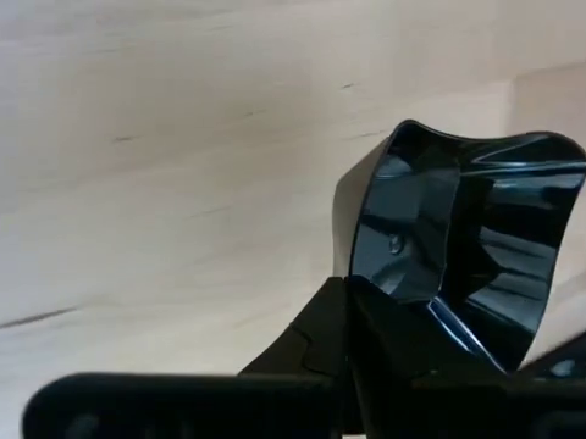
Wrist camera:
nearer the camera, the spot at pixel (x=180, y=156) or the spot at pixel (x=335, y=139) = The spot at pixel (x=180, y=156)
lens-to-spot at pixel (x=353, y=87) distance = 0.180 m
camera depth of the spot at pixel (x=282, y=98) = 0.167 m
